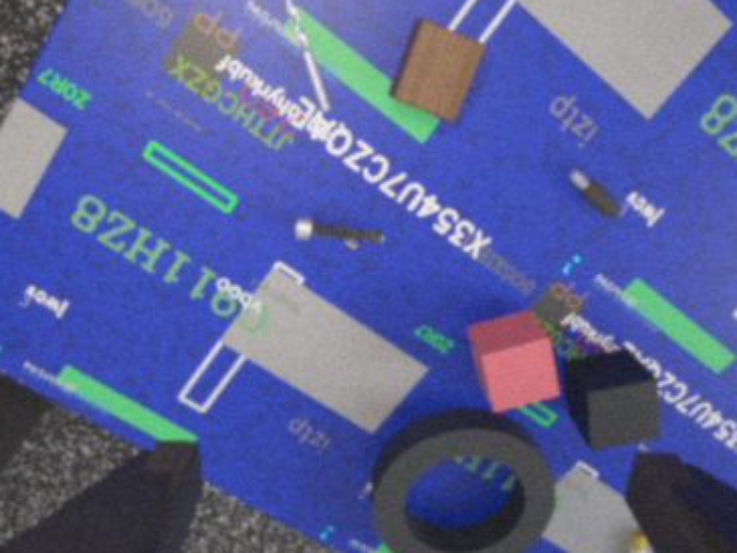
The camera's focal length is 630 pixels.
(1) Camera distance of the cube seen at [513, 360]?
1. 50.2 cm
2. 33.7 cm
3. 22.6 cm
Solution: 2.
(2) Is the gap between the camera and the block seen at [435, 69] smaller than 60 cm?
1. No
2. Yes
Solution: 2.
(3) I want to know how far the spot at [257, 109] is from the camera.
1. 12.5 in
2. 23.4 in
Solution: 1.
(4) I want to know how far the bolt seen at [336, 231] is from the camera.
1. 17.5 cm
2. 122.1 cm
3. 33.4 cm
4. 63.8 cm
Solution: 3.
